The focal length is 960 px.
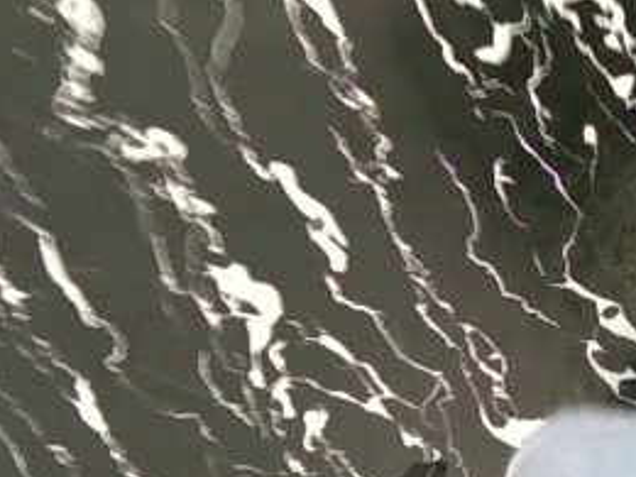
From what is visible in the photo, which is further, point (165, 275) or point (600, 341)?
point (165, 275)

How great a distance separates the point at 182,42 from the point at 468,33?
0.133 metres

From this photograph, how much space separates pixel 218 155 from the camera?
434mm

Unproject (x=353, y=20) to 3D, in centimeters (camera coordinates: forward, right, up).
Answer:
(38.5, 1.5, 8.3)

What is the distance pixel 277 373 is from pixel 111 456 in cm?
12.3

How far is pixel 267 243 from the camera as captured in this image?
0.427m

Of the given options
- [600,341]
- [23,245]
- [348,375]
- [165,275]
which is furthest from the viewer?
[23,245]

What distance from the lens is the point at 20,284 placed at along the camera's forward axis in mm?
517

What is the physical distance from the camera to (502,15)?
0.351m

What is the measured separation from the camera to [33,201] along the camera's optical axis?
0.501 m

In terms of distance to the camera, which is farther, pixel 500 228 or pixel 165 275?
pixel 165 275

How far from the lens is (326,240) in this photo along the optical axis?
0.410 m

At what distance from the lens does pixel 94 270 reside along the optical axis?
487mm

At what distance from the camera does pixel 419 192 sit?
0.382m

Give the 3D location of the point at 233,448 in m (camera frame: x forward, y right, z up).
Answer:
(0.461, -0.039, -0.100)

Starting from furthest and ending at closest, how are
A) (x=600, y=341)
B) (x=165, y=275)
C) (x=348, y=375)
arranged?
(x=165, y=275), (x=348, y=375), (x=600, y=341)

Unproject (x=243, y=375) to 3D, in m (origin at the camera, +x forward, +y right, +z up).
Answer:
(0.449, -0.033, -0.063)

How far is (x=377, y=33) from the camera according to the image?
0.380m

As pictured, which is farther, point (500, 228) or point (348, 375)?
point (348, 375)

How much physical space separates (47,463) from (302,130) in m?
0.250

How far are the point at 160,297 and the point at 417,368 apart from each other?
0.446ft

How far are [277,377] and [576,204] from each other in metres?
0.164

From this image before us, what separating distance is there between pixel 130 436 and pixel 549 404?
0.748ft
